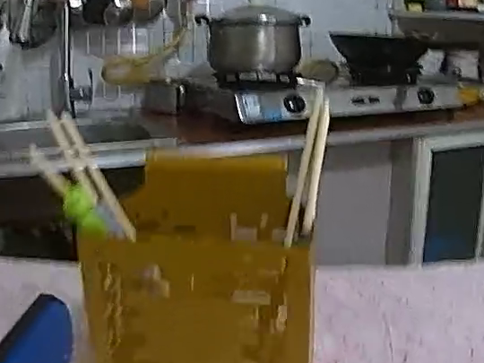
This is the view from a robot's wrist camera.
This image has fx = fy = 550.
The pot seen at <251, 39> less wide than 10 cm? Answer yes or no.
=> No.
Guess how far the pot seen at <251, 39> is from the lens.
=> Roughly 134.6 cm.
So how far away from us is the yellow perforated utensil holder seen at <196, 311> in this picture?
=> Roughly 32.8 cm.
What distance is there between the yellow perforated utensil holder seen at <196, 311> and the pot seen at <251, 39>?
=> Roughly 107.5 cm.
